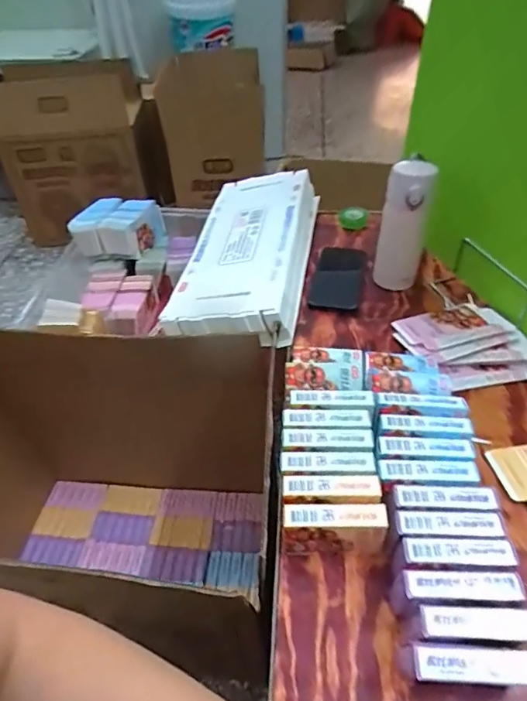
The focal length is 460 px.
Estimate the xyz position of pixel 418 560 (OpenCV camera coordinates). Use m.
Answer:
(0.130, 0.176, 0.388)

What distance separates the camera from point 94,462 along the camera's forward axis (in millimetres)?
1071

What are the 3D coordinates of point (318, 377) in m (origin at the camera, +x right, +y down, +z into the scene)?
(0.066, 0.033, 0.561)

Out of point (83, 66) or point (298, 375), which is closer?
point (298, 375)

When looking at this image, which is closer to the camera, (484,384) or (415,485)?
(415,485)

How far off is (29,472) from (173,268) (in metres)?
0.587

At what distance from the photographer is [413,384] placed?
0.547 metres

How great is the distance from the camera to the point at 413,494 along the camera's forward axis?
1.409ft

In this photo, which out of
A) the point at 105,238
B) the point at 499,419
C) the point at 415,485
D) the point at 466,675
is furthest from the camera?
the point at 105,238

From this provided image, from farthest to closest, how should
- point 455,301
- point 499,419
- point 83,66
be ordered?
point 83,66, point 455,301, point 499,419

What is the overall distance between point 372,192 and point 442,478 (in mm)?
879

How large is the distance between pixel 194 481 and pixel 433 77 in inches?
35.35

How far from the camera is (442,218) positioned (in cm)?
83.1

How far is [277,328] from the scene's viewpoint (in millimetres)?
634

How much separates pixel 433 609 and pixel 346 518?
3.73 inches

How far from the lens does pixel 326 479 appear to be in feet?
1.460

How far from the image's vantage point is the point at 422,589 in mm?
371

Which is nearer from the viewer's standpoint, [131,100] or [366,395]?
[366,395]

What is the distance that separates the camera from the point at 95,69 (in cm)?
166.0

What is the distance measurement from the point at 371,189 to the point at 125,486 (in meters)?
0.932

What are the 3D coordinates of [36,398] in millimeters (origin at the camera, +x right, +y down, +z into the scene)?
(-447, 95, 913)

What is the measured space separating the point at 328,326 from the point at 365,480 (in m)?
0.297

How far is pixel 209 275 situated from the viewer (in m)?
0.762
